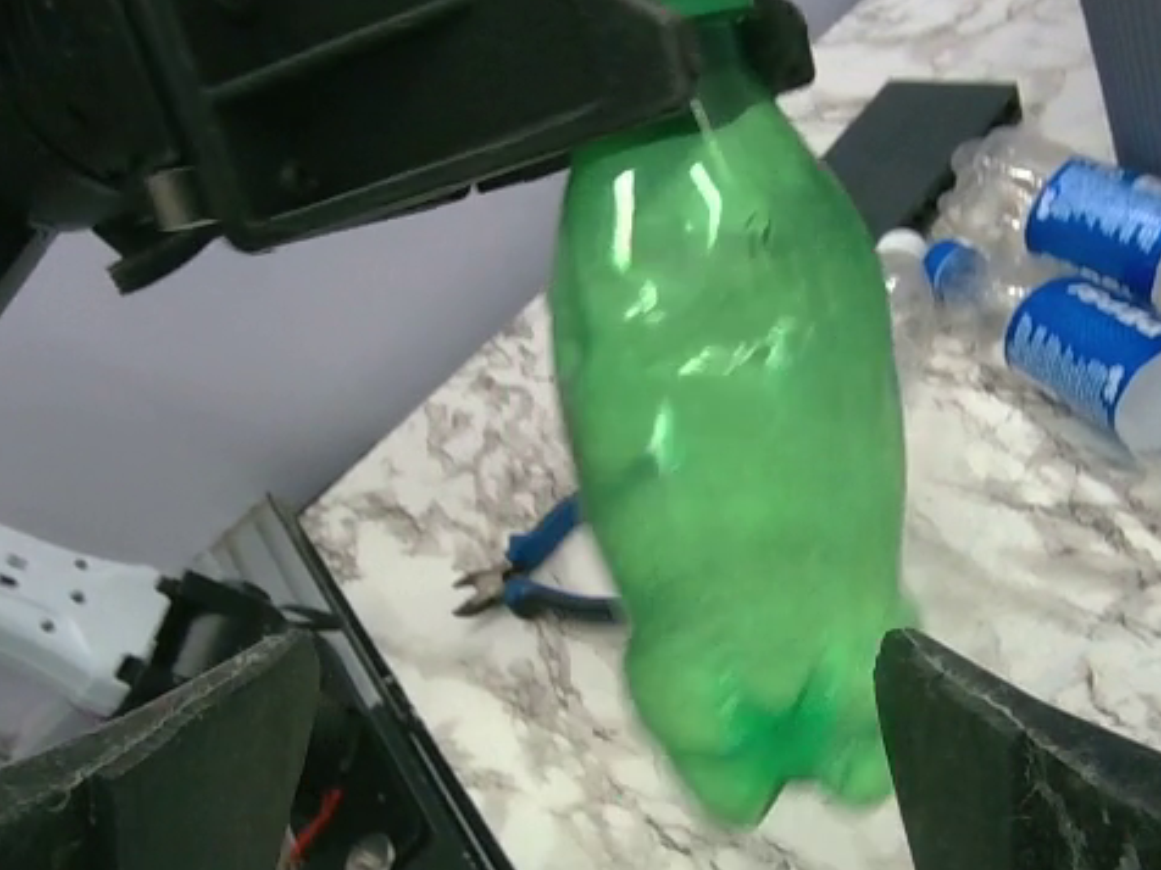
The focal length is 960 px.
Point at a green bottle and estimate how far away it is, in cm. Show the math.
Location: (723, 339)
Edge pixels: (563, 415), (890, 357)
Span in the image = √((890 − 563)² + (415 − 357)²) = 332 px
Physical span ≈ 5.7 cm
Distance = focal length × physical span ÷ span in the image = 960 × 5.7 ÷ 332 = 16.5 cm
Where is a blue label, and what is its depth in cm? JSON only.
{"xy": [1106, 218], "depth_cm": 45.8}
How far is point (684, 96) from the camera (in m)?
0.130
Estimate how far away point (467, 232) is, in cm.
76.3
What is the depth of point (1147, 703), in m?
0.373
